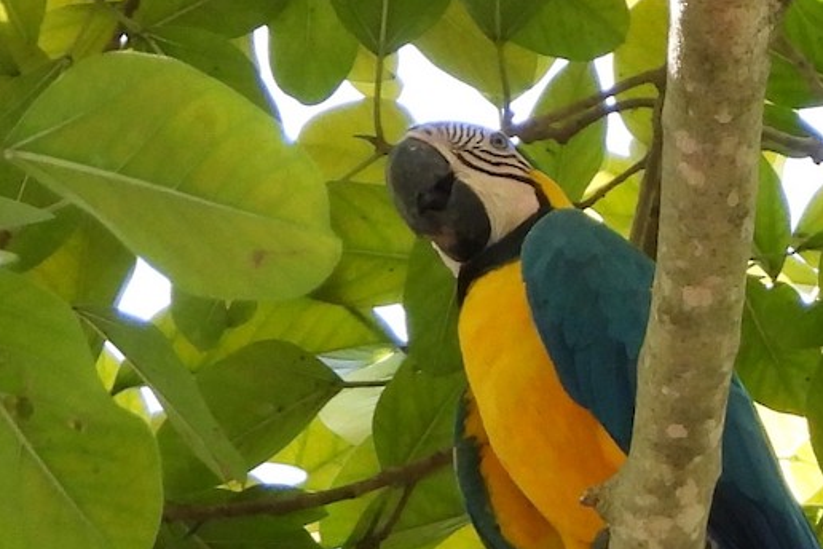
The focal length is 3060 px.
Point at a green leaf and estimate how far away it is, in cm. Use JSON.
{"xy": [184, 173], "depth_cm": 150.3}
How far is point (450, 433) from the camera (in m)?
2.17
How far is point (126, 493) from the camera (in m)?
1.60
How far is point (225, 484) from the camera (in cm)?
208.8
